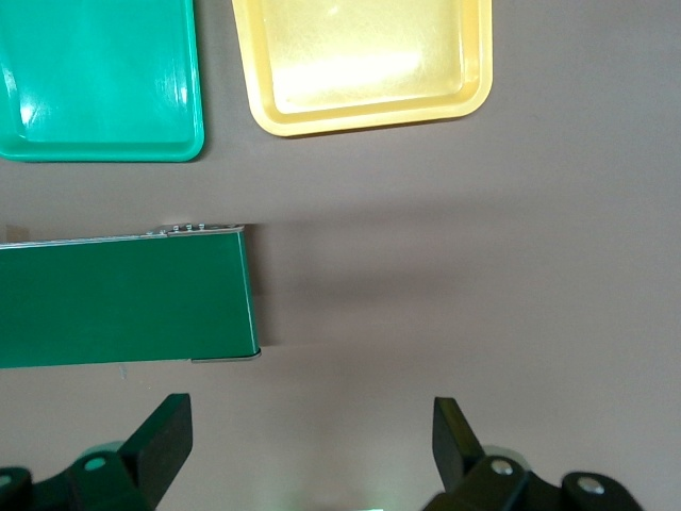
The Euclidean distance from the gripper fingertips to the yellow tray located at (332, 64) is 40.8 cm.
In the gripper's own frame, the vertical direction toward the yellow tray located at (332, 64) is up.
